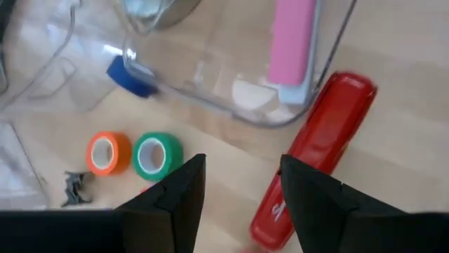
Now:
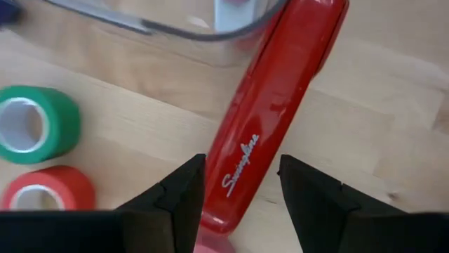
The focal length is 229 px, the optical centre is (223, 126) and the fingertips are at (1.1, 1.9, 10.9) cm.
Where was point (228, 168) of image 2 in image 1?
[277, 199]
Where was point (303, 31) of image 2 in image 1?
[341, 102]
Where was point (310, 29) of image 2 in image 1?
[346, 103]
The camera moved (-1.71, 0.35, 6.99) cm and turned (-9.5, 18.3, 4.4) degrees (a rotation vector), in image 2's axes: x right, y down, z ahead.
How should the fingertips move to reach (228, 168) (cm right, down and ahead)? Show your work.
Match in image 1: (277, 199)
Lens distortion: small
Corrected for the turn = (277, 199) rotated by (9.5, -18.3, -4.4) degrees = (206, 156)
Parallax in x = 206 - 228 = -22 px
Pixels from centre = 206 - 223 = -17 px
Depth = (focal length · move right - pixels from centre · move ahead) / parallax = (229 · (-1.71) - (-17) · 6.99) / (-22) = (-391.59 - (-118.83)) / (-22) = -272.76 / (-22) = 12.4 cm
Right of the camera = (x - centre x) · depth / focal length = (228 - 223) · 12.4 / 229 = 0.3 cm
Down from the camera = (y - centre y) · depth / focal length = (168 - 126) · 12.4 / 229 = 2.3 cm
From the fingertips = (right, down, depth) - fingertips = (0.3, 2.3, 12.4) - (1.1, 1.9, 10.9) = (-0.8, 0.4, 1.5) cm
Between the fingers? maybe
